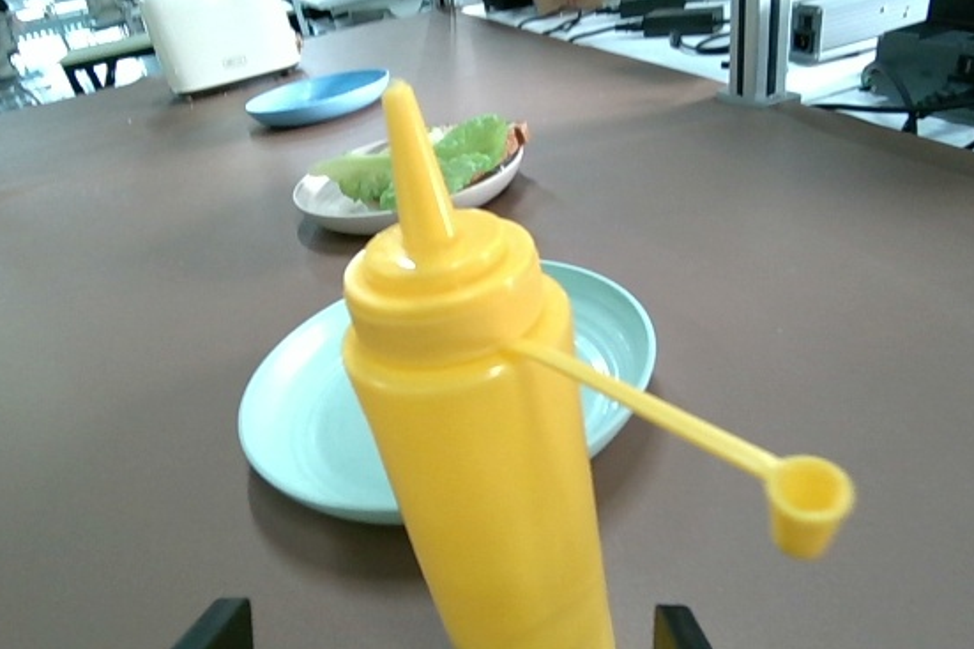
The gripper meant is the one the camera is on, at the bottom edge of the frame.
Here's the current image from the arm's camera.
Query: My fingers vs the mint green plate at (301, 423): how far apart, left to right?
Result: About 8.6 cm to the left, I think.
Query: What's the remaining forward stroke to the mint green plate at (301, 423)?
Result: About 17.0 cm.
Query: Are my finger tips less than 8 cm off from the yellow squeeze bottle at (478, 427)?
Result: Yep.
